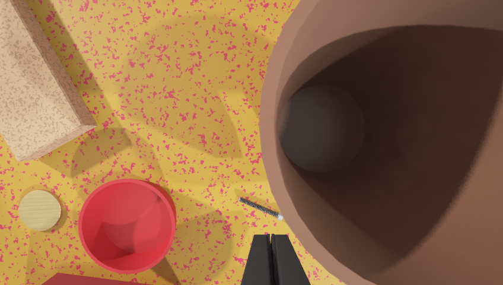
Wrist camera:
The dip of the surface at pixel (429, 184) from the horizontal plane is 83°.
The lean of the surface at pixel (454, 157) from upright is 7°.
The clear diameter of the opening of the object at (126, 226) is 4.7 centimetres.
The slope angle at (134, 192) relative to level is 0°.
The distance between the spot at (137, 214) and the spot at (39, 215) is 5.8 centimetres.
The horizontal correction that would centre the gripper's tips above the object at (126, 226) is 7.4 centimetres.
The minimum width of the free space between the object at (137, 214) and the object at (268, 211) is 3.6 centimetres.
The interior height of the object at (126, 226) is 1.3 centimetres.
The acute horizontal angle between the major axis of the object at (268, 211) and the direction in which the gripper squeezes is 23°.
